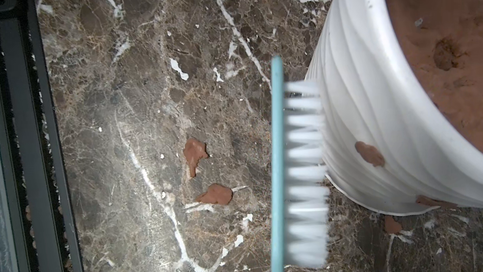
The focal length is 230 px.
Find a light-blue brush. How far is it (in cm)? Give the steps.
Location: (293, 114)
Edge pixels: (272, 199), (327, 199)
Size in pixels = 327 − 272 = 55 px
True size ≈ 2.0 cm
Distance from the camera = focal length × true size ÷ size in pixels = 230 × 2.0 ÷ 55 = 8.4 cm
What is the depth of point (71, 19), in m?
0.271
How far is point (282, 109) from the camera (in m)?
0.084
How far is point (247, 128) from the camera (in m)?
0.271
